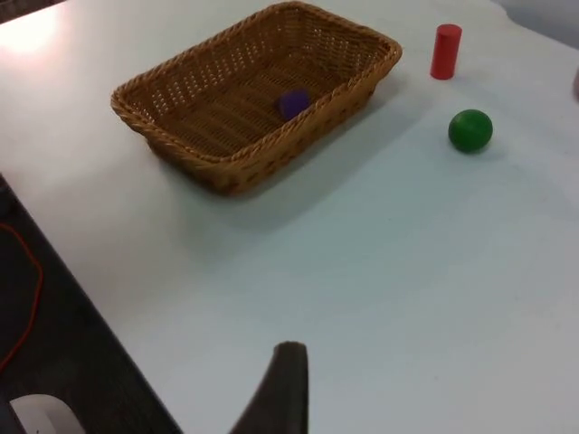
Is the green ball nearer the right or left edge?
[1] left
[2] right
[2] right
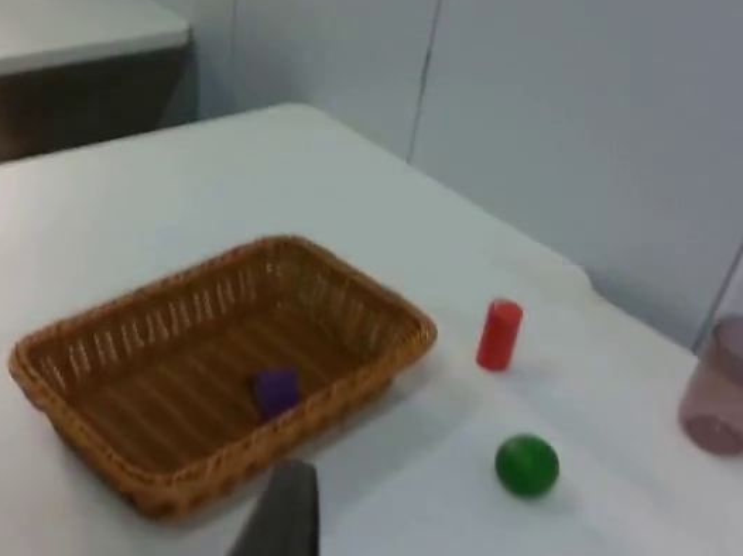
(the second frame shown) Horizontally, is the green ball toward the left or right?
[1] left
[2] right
[2] right
